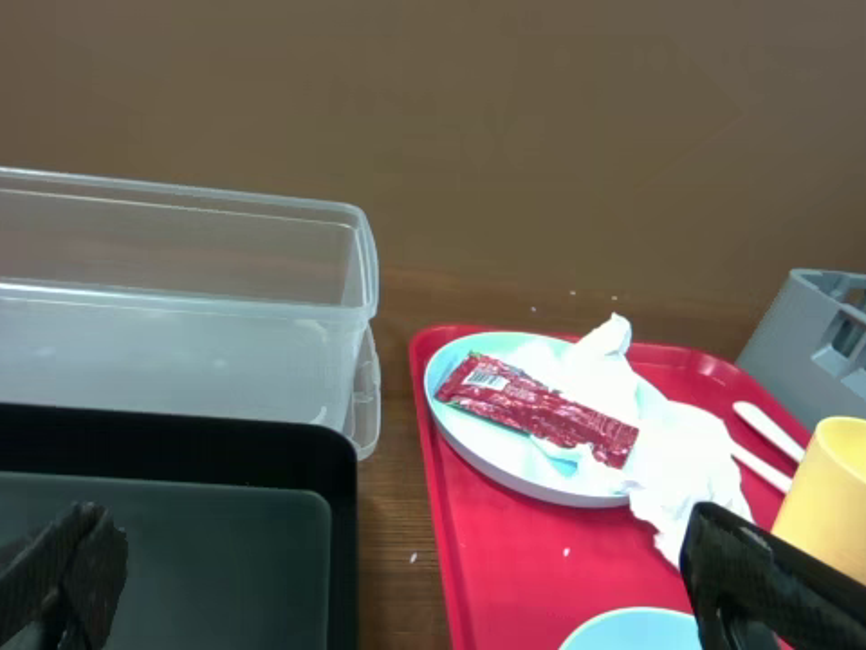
What is the Euclidean distance from the gripper fingertips to the plate near 493,448? Give it in cm.
29.8cm.
Give me the side offset to the red wrapper near 488,387, measured from the fingertips. Give it in cm.
Right by 5.9cm.
How far ahead of your fingertips is the red wrapper near 488,387, counting only the way the gripper faces? Give it in cm.
28.2cm.
